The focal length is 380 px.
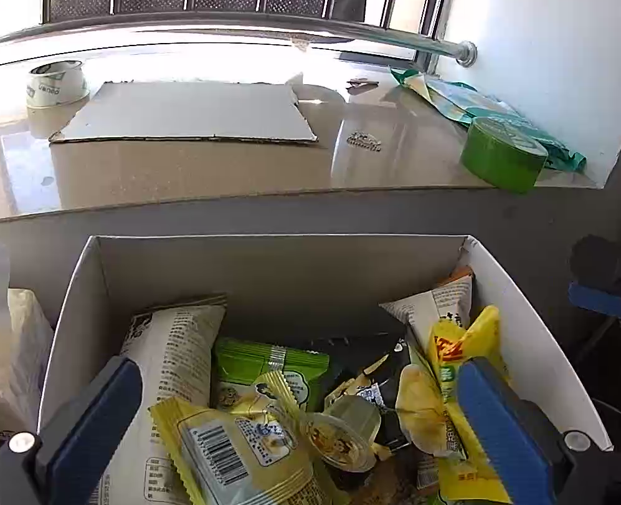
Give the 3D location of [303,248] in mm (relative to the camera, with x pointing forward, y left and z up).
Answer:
(261, 5, 3)

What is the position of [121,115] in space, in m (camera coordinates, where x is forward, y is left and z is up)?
(0.373, 0.211, 0.153)

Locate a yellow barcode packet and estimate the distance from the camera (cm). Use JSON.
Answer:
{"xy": [235, 466], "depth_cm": 14.2}

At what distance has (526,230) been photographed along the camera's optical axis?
46.8 centimetres

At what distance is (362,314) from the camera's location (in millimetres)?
323

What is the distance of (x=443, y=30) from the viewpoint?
2.573ft

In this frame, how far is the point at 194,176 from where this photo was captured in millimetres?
299

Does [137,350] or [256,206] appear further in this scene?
[256,206]

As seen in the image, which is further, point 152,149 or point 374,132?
point 374,132

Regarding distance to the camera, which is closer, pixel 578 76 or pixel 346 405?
pixel 346 405

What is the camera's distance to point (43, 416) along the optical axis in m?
0.125

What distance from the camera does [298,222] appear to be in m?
0.318

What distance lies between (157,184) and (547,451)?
0.293 meters

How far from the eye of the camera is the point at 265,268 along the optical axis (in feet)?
0.867

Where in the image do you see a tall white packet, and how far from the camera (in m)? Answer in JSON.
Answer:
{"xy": [172, 379], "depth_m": 0.191}

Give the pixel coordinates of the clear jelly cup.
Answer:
(347,432)

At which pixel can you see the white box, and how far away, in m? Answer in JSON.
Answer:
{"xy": [546, 348], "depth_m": 0.215}

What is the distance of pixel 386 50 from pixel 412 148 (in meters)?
0.537

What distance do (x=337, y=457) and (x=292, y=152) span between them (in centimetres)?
27.0

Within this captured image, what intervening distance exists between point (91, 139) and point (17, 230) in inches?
5.41

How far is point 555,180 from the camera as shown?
1.513 ft
